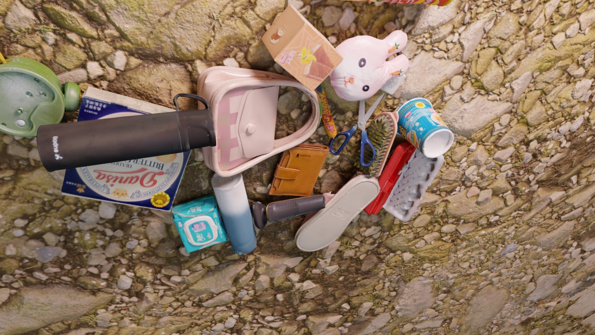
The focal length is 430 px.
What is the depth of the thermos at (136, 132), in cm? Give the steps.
Edge pixels: (38, 153), (212, 116)
True size parallel to the image plane ≈ 26.9 cm
Apparent size = √((212 − 38)² + (153 − 116)²) = 178 px
Distance = focal length × true size ÷ apparent size = 430 × 26.9 ÷ 178 = 65.0 cm
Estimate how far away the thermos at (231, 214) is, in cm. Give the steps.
Edge pixels: (226, 177), (245, 253)
True size parallel to the image plane ≈ 17.1 cm
Apparent size = √((245 − 226)² + (253 − 177)²) = 78 px
Distance = focal length × true size ÷ apparent size = 430 × 17.1 ÷ 78 = 94.3 cm
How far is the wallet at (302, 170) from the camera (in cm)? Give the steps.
Edge pixels: (269, 194), (328, 147)
True size parallel to the image plane ≈ 16.2 cm
Apparent size = √((328 − 269)² + (194 − 147)²) = 75 px
Distance = focal length × true size ÷ apparent size = 430 × 16.2 ÷ 75 = 92.9 cm
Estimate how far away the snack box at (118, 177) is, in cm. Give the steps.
Edge pixels: (65, 170), (175, 195)
True size parallel to the image plane ≈ 19.0 cm
Apparent size = √((175 − 65)² + (195 − 170)²) = 113 px
Distance = focal length × true size ÷ apparent size = 430 × 19.0 ÷ 113 = 72.3 cm
